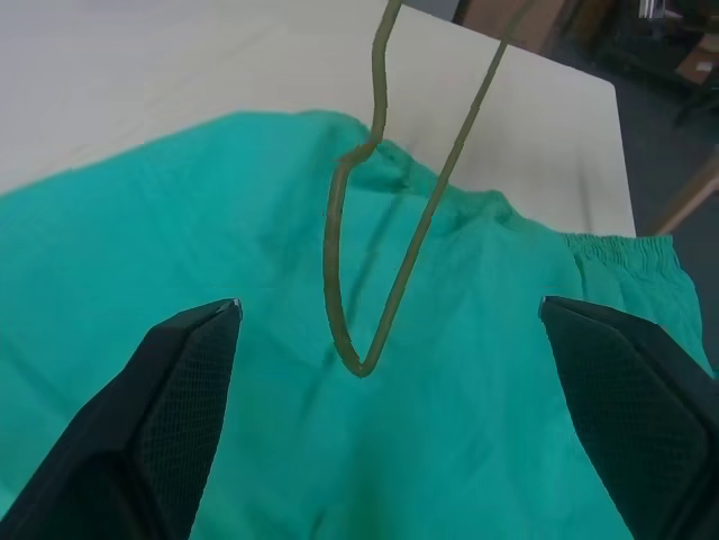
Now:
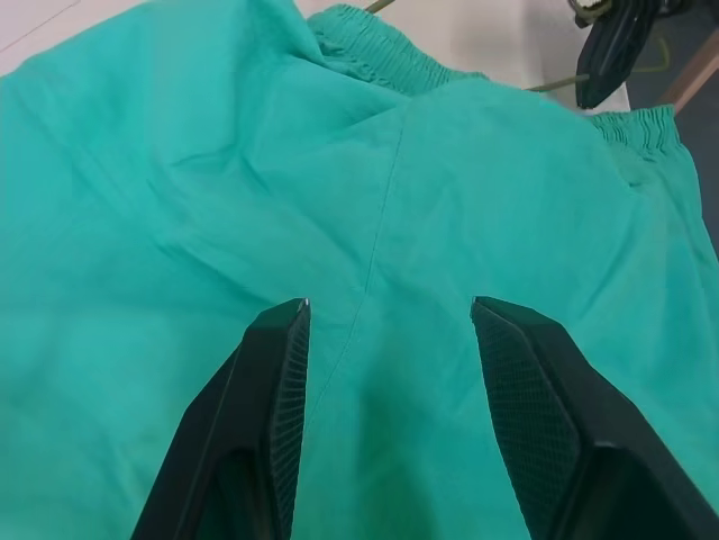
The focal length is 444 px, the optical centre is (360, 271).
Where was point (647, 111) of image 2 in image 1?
[647, 239]
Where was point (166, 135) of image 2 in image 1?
[249, 230]
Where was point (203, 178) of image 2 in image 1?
[275, 268]
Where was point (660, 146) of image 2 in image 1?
[659, 270]
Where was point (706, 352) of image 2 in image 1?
hidden
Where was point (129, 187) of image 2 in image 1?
[214, 270]
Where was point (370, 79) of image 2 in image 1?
[416, 195]
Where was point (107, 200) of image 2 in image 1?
[194, 279]
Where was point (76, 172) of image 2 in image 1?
[172, 253]
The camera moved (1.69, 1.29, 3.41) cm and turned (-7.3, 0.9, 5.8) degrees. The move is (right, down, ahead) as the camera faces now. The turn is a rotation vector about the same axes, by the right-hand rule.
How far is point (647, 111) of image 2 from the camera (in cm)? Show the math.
Match in image 1: (647, 239)
Lens distortion: small
Without the rotation = (647, 239) rotated by (7.3, -0.9, -5.8) degrees = (636, 153)
Parallax in y = 153 - 111 = 42 px
Pixels from centre = 153 - 271 = -118 px
Depth = (focal length * move down - pixels from centre * move ahead) / parallax = (444 * 1.29 - (-118) * 3.41) / 42 = (572.76 - (-402.38)) / 42 = 975.14 / 42 = 23.2 cm
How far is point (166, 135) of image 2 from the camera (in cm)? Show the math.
Match in image 1: (249, 230)
Lens distortion: small
Without the rotation = (249, 230) rotated by (7.3, -0.9, -5.8) degrees = (233, 184)
Parallax in x = 233 - 166 = 67 px
Pixels from centre = 233 - 360 = -127 px
Depth = (focal length * move right - pixels from centre * move ahead) / parallax = (444 * 1.69 - (-127) * 3.41) / 67 = (750.36 - (-433.07)) / 67 = 1183.43 / 67 = 17.7 cm
